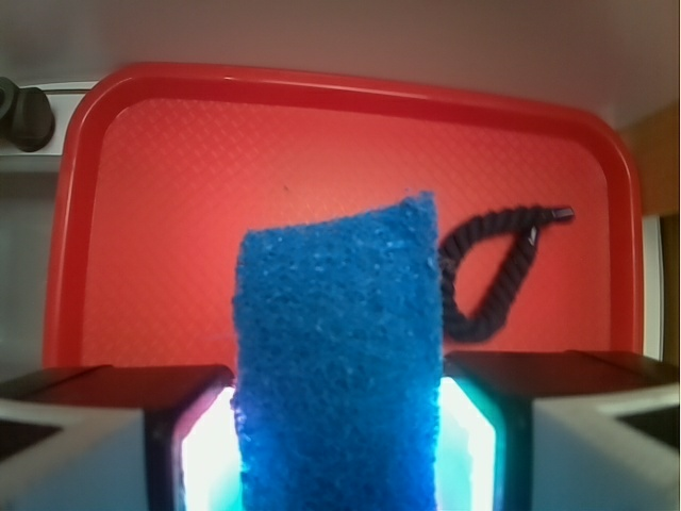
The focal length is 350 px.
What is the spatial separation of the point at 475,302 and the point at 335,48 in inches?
7.85

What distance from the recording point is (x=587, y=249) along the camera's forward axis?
0.846ft

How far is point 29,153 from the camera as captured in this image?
234 millimetres

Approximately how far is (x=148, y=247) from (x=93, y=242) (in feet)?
0.125

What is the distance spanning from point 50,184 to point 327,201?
0.644 feet

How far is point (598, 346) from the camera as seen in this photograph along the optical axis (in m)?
0.255

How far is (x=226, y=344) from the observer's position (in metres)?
0.231

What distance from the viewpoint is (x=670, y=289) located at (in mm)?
276

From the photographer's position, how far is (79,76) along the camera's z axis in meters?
0.239

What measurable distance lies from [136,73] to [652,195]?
409mm

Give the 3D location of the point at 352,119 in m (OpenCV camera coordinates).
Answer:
(0.021, -0.100, 0.248)

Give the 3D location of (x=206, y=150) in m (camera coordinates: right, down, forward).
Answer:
(-0.080, -0.076, 0.239)

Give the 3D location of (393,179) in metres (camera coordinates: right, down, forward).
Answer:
(0.049, -0.057, 0.247)

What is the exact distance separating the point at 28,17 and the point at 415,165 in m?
0.279

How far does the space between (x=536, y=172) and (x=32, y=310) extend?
14.93 inches

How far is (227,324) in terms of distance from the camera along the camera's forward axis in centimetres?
23.2

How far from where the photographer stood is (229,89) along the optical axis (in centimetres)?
23.7

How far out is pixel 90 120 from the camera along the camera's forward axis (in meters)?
0.225
